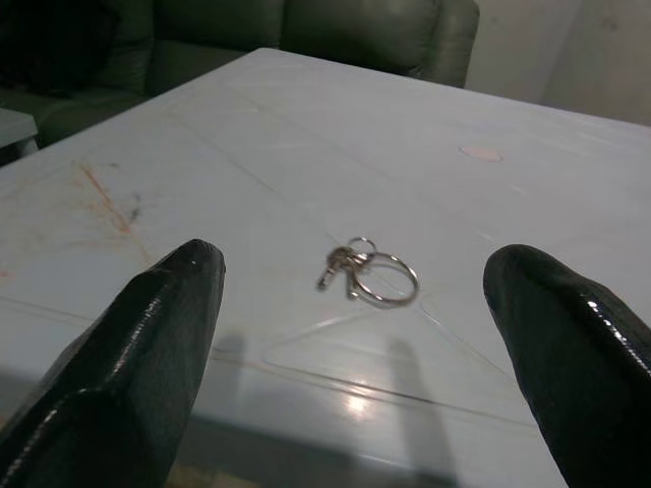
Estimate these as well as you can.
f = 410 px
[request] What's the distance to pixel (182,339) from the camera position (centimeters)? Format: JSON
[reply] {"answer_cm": 7.4}
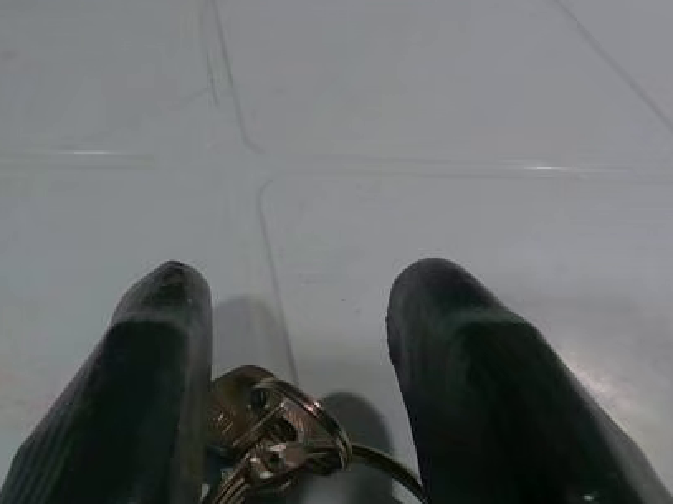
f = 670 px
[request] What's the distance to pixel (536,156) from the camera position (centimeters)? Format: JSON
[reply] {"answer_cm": 16.4}
